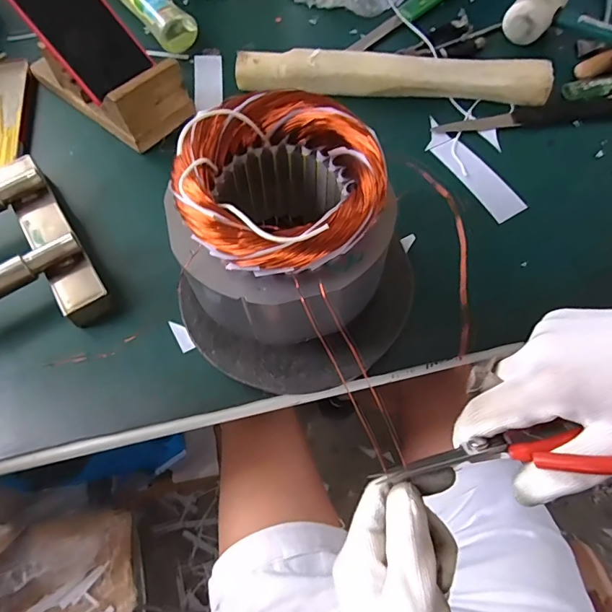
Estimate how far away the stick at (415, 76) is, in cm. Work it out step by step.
Endpoints: (235, 68), (552, 84)
True size ≈ 34.8 cm
Apparent size = √((552 - 235)² + (84 - 68)²) = 317 px
Focal length ≈ 440 px
Depth = focal length × true size / apparent size = 440 × 34.8 / 317 = 48.3 cm
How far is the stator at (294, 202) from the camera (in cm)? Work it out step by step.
Endpoints: (279, 91), (279, 344)
True size ≈ 17.5 cm
Apparent size = 344 - 91 = 253 px
Depth = focal length × true size / apparent size = 440 × 17.5 / 253 = 30.4 cm
